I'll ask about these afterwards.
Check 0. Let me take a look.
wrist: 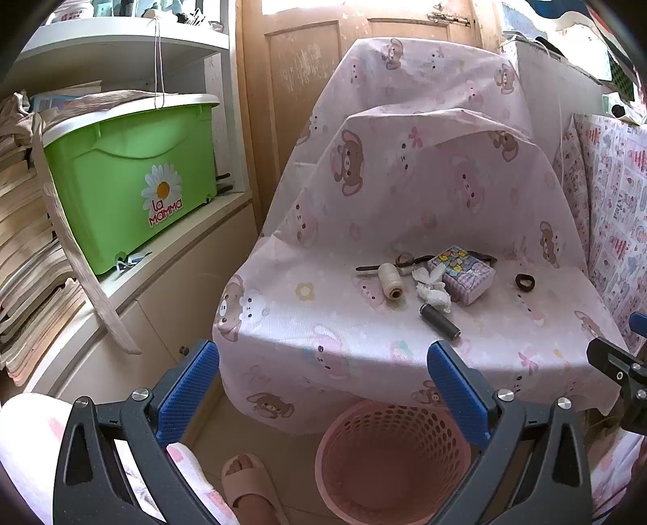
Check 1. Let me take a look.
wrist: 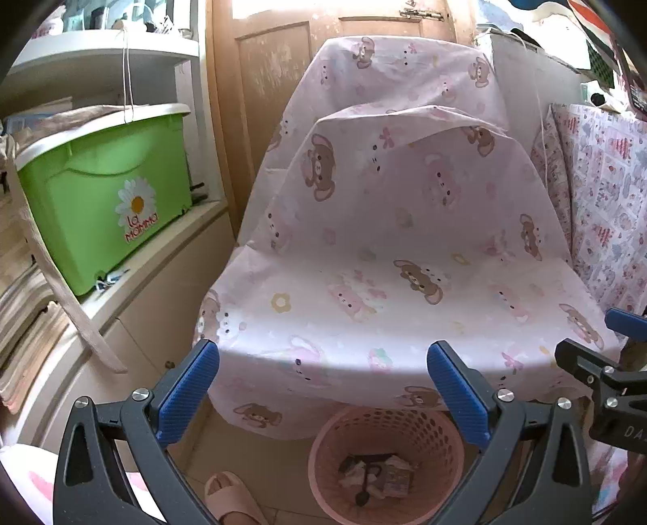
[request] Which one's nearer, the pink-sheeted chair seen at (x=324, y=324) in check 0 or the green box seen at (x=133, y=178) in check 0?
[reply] pink-sheeted chair
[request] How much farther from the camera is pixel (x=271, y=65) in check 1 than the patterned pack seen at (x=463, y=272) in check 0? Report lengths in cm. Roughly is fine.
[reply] 27
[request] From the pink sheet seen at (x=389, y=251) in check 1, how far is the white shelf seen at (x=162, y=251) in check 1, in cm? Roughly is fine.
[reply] 41
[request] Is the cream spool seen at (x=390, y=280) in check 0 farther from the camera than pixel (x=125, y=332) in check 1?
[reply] no
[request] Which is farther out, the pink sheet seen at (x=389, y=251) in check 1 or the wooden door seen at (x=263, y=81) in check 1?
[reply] wooden door
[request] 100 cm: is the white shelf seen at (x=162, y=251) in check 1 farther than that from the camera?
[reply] no
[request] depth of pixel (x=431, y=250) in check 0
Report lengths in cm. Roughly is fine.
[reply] 35
